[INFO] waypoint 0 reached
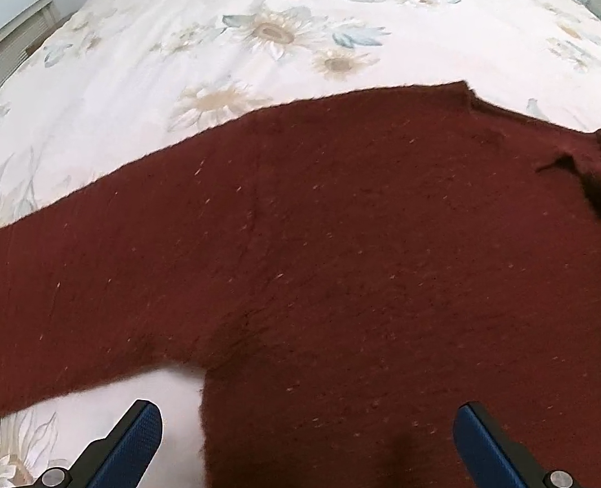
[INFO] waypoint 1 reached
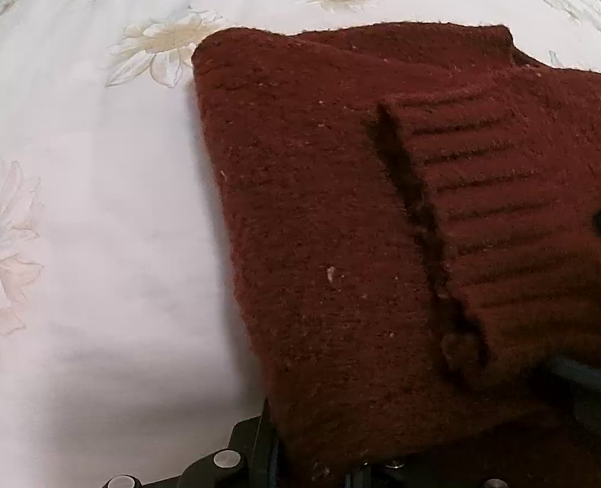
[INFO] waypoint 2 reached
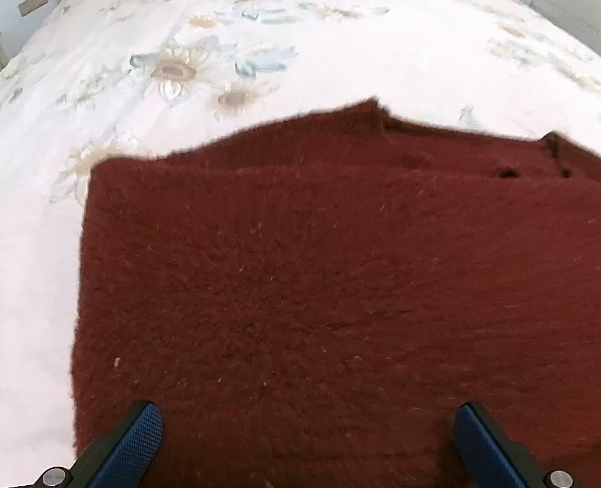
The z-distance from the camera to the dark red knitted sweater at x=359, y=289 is 15 centimetres.
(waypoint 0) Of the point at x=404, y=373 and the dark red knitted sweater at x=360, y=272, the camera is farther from the dark red knitted sweater at x=360, y=272.
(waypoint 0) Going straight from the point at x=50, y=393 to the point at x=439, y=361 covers 21 centimetres.
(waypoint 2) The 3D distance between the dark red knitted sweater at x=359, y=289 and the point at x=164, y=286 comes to 9 centimetres.
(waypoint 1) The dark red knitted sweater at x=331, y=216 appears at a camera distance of 10 centimetres.
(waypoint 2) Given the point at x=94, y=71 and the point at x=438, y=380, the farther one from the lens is the point at x=94, y=71.
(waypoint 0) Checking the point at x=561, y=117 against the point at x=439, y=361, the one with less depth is the point at x=439, y=361.
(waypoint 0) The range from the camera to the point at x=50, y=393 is 14 centimetres.
